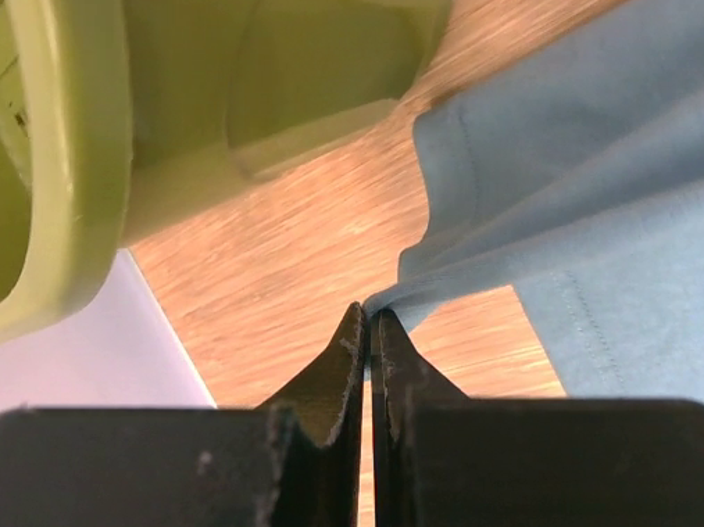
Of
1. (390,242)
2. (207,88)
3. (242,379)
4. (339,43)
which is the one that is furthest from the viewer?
(242,379)

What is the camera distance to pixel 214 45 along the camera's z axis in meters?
0.101

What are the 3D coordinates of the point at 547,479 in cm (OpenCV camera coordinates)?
(1.1, 1.2, 3.1)

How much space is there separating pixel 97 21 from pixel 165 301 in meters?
0.324

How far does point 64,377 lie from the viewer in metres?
0.397

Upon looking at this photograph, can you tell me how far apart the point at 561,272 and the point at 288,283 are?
0.499 feet

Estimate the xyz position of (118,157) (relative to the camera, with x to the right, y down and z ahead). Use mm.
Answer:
(-35, -16, 83)

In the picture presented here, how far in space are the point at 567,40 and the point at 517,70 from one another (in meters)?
0.020

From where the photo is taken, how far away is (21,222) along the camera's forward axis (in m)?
0.389

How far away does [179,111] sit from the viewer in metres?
0.100

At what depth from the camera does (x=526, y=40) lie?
196mm

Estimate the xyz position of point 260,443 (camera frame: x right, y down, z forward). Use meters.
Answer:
(-0.005, 0.011, 0.033)

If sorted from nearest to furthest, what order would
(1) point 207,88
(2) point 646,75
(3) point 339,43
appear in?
1. (1) point 207,88
2. (3) point 339,43
3. (2) point 646,75

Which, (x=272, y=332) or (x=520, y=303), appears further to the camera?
(x=272, y=332)

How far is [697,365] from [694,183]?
0.075 m

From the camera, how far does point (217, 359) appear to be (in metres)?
0.369

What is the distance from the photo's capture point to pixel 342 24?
0.139m

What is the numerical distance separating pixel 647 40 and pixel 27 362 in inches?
16.06

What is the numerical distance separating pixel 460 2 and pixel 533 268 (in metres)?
0.107

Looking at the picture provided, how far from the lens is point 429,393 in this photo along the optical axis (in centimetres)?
8.7

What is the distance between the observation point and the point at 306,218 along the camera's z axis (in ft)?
0.933

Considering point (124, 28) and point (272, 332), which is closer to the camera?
point (124, 28)

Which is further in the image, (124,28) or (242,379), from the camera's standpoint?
(242,379)
